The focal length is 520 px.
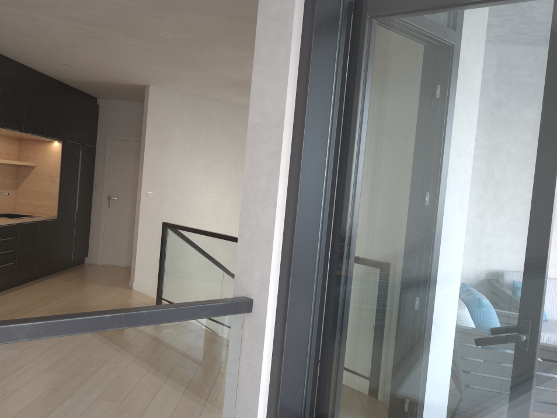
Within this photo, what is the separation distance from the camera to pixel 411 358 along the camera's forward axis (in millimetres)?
1596

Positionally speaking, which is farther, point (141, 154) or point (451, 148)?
point (141, 154)

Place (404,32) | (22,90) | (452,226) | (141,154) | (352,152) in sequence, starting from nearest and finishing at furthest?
(452,226) < (404,32) < (352,152) < (22,90) < (141,154)

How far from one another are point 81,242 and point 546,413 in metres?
7.86

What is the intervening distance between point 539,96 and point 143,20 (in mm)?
3356

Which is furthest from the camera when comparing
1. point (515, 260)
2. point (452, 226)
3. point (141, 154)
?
point (141, 154)

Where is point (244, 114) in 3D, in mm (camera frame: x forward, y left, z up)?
(7883, 519, 1442)

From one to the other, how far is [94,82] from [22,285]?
2.80 metres

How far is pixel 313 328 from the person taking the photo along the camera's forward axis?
190 centimetres

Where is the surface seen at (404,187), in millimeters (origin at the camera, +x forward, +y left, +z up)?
(1640, -399, 69)

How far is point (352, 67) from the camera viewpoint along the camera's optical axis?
1.81m

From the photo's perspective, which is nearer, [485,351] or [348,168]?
[485,351]

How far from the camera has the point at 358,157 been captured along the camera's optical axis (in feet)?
5.83

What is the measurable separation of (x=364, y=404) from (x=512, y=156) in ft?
3.03

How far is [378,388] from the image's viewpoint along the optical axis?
1.68 metres

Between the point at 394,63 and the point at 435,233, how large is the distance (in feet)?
1.86

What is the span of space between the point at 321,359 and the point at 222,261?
3426mm

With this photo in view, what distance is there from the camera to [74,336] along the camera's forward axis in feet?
4.83

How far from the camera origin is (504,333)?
1392 millimetres

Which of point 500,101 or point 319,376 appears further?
point 319,376

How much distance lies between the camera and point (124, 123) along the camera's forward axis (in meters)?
8.42

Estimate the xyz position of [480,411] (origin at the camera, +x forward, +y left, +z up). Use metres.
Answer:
(1.43, -0.56, -0.56)

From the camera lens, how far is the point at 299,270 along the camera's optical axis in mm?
1844
